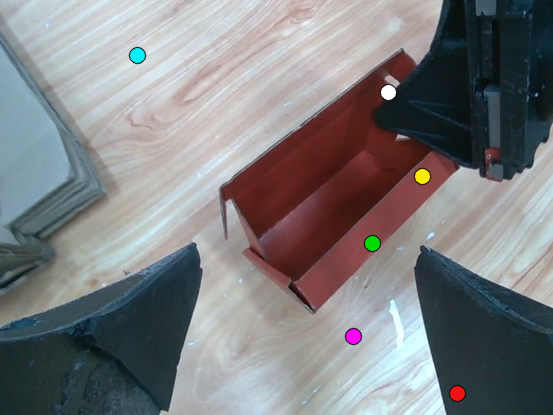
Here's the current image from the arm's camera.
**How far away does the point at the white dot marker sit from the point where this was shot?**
22.6 cm

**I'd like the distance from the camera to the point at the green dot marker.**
19.1 cm

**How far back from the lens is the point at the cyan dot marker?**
34.0 cm

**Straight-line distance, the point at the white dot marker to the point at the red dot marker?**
17.7 cm

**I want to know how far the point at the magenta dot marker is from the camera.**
25.8 cm

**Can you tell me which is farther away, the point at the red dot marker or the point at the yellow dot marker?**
the point at the yellow dot marker

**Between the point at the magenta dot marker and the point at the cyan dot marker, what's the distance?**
29.6 cm

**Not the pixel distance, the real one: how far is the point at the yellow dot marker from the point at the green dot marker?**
5.0 cm

